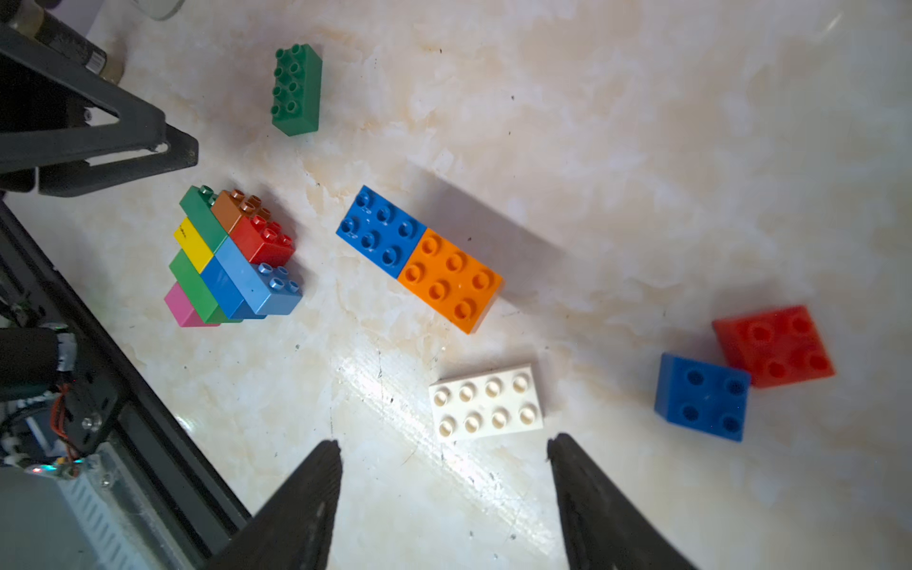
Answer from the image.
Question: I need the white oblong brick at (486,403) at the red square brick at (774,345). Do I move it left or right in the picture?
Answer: right

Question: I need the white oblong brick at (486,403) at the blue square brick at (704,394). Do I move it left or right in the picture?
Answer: right

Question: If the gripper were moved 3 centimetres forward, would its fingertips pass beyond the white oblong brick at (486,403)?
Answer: nope

